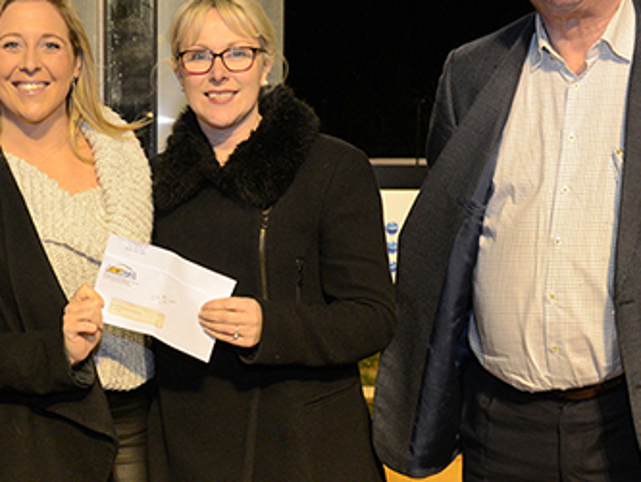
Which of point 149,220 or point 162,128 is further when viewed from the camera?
point 162,128

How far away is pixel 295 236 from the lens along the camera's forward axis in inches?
88.4

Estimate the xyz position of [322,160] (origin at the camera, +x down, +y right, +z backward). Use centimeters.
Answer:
(-19, 0, -229)

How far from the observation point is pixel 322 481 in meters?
2.27

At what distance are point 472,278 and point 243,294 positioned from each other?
0.60 metres

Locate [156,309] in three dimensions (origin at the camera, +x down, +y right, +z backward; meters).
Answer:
(0.15, -0.35, -2.08)

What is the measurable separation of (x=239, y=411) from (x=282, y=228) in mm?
435

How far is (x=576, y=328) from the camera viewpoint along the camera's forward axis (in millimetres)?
2292

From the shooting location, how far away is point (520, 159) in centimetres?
237

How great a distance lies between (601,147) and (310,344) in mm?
799

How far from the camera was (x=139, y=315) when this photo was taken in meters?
2.07

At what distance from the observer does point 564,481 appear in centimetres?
237

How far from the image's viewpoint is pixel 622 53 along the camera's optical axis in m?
2.31

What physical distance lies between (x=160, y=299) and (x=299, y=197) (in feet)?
1.35

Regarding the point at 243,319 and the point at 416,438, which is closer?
the point at 243,319

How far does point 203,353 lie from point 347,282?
0.38 m

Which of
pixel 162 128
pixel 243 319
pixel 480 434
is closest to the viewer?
pixel 243 319

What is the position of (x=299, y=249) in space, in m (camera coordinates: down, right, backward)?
(0.02, -0.05, -2.25)

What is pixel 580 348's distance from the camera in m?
2.30

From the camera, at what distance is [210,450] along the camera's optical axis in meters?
2.25

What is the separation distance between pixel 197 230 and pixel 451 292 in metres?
0.65

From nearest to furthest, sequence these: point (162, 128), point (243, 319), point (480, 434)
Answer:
1. point (243, 319)
2. point (480, 434)
3. point (162, 128)
